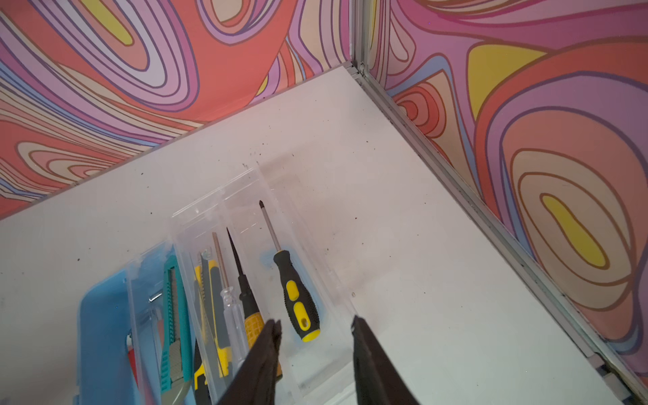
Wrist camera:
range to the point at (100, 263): 42.5 cm
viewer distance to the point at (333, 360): 29.6 cm
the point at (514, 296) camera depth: 29.5 cm
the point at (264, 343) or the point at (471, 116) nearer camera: the point at (264, 343)
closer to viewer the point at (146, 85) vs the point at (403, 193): the point at (403, 193)
